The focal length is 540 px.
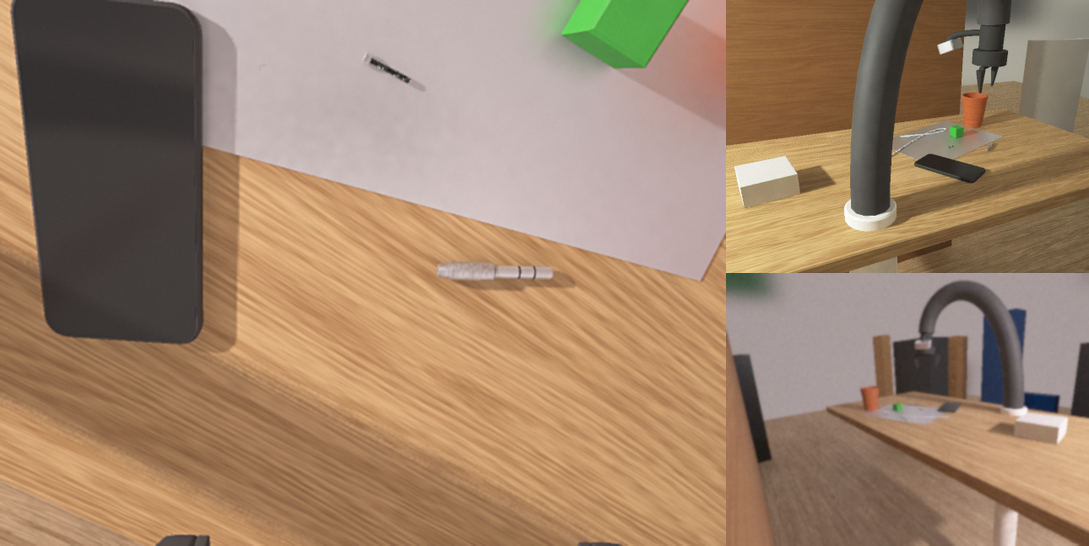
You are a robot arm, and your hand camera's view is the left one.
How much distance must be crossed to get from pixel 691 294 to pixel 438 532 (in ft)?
0.65

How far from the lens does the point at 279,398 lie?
29.2 centimetres

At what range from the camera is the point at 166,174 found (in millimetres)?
239

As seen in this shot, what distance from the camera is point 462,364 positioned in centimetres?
28.9

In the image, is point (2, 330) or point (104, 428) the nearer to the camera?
point (2, 330)

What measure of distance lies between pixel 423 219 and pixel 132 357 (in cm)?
16.4

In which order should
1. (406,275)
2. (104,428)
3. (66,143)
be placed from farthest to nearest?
(104,428), (406,275), (66,143)

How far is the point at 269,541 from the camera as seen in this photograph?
1.067 ft

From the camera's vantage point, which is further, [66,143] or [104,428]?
[104,428]

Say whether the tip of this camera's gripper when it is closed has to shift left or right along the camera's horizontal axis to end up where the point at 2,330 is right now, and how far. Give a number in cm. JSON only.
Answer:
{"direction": "left", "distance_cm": 18.6}

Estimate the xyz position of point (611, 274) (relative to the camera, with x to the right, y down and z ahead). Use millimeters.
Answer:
(125, 1, 275)

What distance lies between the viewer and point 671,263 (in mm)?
274

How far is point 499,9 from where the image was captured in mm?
230

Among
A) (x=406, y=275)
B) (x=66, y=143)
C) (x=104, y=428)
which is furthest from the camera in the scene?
(x=104, y=428)

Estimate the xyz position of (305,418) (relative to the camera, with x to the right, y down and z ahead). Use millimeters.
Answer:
(-31, 79, 297)

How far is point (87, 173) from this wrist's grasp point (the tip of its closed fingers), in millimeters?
206

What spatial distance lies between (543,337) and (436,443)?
0.08 metres

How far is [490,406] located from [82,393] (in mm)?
218

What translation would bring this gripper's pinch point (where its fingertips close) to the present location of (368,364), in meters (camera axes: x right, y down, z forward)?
(-0.003, -0.005, 0.181)

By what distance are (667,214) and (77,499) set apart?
0.35 metres

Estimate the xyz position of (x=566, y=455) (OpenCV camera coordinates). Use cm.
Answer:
(11.7, 10.5, 31.3)

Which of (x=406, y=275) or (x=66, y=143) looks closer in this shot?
(x=66, y=143)

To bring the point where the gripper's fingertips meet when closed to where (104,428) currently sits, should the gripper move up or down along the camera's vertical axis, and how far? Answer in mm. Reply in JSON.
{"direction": "down", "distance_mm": 30}

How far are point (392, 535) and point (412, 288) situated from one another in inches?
6.29

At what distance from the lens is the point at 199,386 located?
287 mm

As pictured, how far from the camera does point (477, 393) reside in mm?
296

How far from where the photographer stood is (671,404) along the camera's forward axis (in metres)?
0.30
